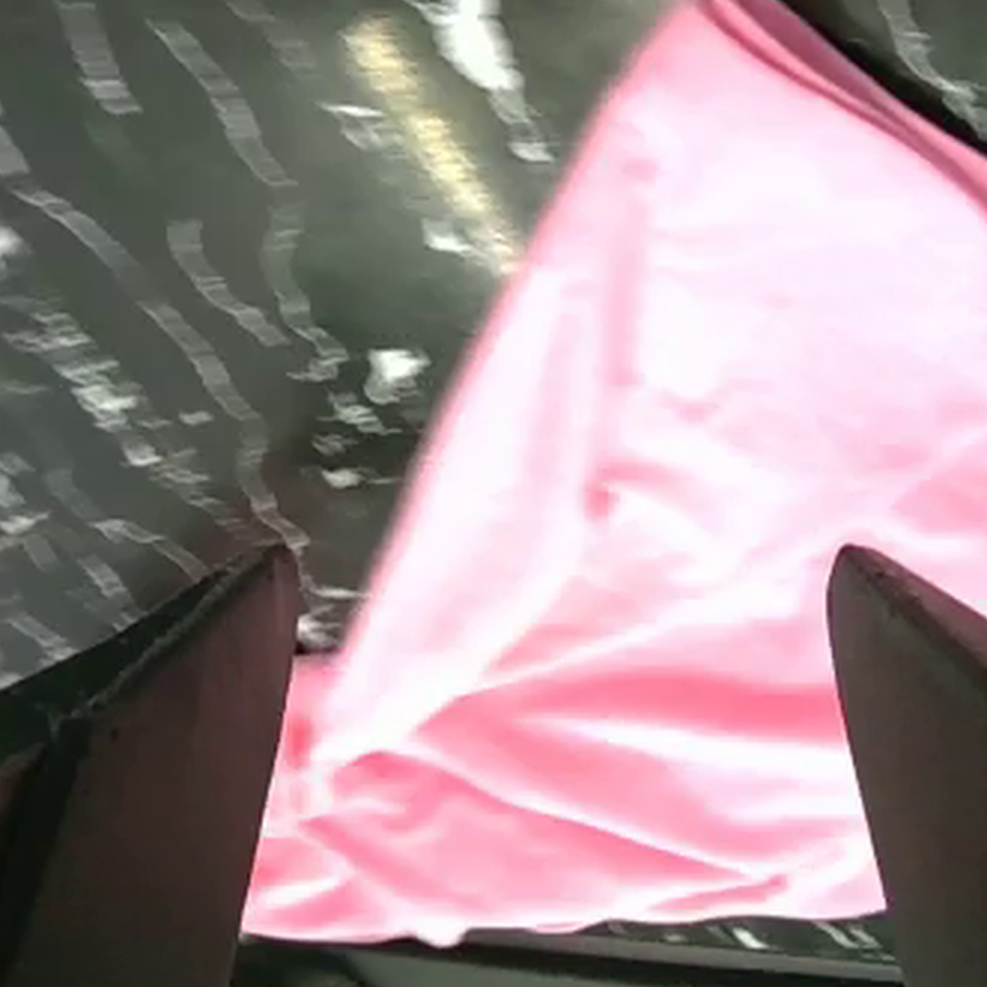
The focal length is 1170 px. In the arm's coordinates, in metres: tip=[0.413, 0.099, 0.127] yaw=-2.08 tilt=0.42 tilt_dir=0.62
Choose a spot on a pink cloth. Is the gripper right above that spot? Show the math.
Pink cloth: at (794, 332)
Going straight down, the gripper lands at: (770, 187)
Gap right in the image ≈ 0.007 m
Gap up in the image ≈ -0.036 m
Image right, in the arm's axes = (cos(yaw), sin(yaw)) = (cos(-2.08), sin(-2.08)) = (-0.487, -0.873)
Image up, in the arm's axes = (-sin(yaw), cos(yaw)) = (0.873, -0.487)
Move = gap right × image right + gap up × image up = 0.007 × (-0.487, -0.873) + (-0.036) × (0.873, -0.487) = (-0.035, 0.011) m
Target = tip + move = (0.413, 0.099) + (-0.035, 0.011) = (0.378, 0.110) m
Distance to move = √((-0.035)² + 0.011²) = 0.037 m
Lined up (within 0.02 m)? 0.037 ≥ 0.02, so no
